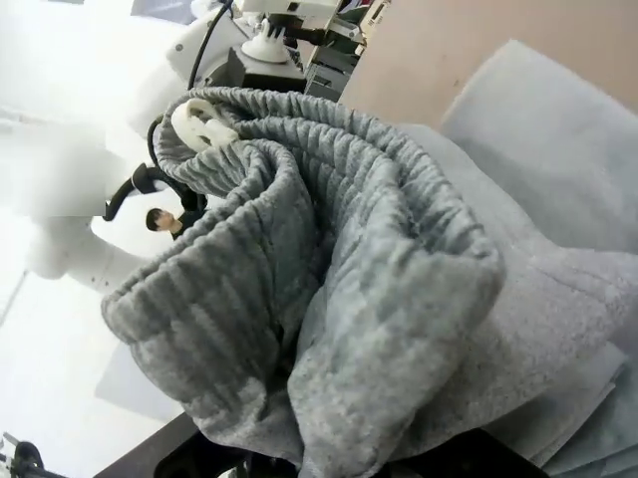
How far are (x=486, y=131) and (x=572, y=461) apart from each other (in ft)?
0.84

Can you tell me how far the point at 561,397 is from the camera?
0.15 metres

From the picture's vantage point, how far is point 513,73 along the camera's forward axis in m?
0.25

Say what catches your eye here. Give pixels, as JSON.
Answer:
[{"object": "training pants", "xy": [329, 289]}]

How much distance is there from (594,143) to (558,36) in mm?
108

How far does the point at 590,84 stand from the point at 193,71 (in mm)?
300

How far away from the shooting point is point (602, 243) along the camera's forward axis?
0.16m

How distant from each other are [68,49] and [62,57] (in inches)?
4.19

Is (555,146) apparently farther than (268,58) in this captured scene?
No

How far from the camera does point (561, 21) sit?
0.20m

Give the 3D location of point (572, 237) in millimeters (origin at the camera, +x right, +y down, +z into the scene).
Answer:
(151, -7, 179)

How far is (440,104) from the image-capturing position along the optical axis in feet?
1.16

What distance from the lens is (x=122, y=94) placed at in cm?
312.7

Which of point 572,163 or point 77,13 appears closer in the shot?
point 572,163

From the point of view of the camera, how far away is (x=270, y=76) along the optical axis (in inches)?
9.46

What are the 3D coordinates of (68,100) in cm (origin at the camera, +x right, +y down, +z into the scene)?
(-269.1, -159.5, 294.9)

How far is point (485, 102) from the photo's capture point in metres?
0.28

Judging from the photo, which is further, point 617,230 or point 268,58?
point 268,58
